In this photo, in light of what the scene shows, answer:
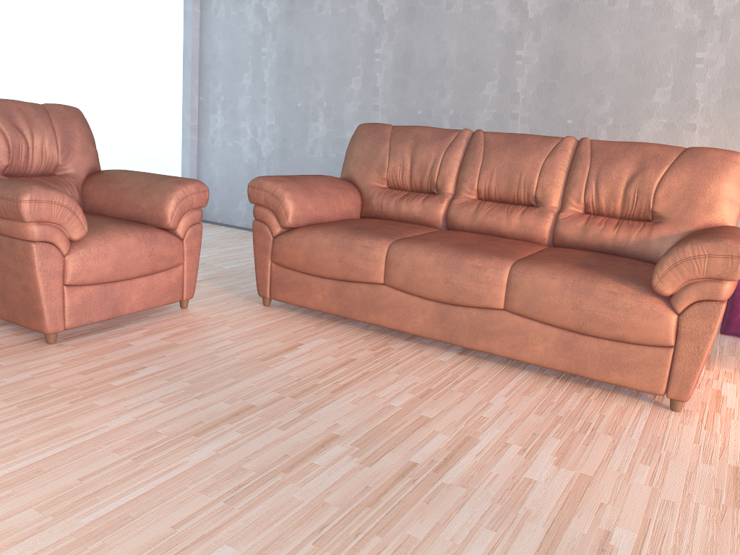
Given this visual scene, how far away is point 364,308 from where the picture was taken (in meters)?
2.93

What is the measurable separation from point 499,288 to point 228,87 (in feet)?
12.0

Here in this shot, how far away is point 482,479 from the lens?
5.81 feet

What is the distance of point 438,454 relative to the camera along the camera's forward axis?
1.89 m

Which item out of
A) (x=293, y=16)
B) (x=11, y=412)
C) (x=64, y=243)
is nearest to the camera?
(x=11, y=412)

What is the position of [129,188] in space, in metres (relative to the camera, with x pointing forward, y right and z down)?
(3.03, -1.14, -0.42)

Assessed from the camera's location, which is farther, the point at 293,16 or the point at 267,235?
the point at 293,16

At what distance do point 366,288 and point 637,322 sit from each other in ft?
3.78

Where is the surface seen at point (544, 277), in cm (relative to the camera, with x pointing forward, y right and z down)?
(249, 68, 0)

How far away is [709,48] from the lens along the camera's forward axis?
11.8 feet

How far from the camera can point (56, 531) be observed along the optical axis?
4.62 feet

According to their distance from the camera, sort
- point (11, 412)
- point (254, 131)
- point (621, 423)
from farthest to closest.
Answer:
point (254, 131) > point (621, 423) > point (11, 412)

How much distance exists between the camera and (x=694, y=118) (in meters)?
3.67

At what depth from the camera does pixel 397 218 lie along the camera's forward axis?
3.44 metres

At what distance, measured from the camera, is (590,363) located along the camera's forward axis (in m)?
2.45

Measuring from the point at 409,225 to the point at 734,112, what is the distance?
6.43ft

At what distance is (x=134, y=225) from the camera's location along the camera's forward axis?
2.81m

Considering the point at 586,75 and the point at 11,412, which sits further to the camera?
the point at 586,75

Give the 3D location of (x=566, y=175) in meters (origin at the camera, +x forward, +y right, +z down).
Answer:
(3.12, 0.95, -0.49)

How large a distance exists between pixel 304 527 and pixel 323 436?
46cm

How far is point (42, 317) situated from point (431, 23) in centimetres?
318

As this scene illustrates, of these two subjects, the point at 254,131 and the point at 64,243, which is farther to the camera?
the point at 254,131

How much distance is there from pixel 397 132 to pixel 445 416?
1945 millimetres
